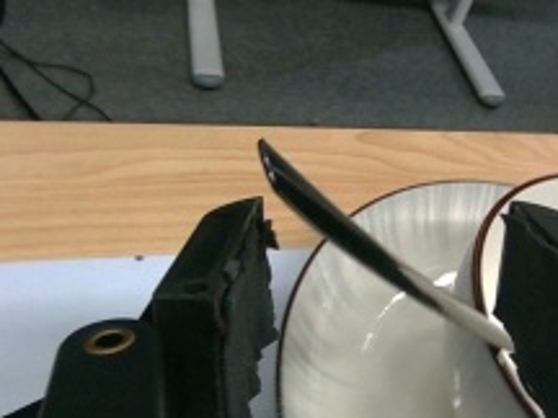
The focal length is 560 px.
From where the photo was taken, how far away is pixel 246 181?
0.272 meters

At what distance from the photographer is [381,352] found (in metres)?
0.183

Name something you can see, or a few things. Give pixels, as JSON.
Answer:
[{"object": "spoon handle", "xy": [355, 241]}]

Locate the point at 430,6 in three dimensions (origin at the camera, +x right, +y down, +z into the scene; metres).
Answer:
(0.483, -0.645, 1.764)

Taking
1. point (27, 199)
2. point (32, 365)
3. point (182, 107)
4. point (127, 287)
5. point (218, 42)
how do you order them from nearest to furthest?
point (32, 365) → point (127, 287) → point (27, 199) → point (182, 107) → point (218, 42)

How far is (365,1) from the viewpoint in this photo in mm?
1726

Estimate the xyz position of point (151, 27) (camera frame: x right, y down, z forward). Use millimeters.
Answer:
(-309, -447, 1428)

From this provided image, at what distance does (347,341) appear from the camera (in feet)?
0.587

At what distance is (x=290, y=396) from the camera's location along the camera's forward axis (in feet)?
0.497

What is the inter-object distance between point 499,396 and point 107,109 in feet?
3.881

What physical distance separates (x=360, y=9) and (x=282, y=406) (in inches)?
66.53

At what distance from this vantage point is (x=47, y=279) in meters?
0.198

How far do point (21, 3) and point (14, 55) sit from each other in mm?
207

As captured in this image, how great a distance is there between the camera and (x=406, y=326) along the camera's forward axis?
0.627 ft

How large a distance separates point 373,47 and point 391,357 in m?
1.471

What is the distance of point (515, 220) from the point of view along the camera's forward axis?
102 millimetres

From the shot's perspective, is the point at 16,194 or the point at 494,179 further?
the point at 494,179

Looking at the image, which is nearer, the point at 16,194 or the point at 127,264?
the point at 127,264
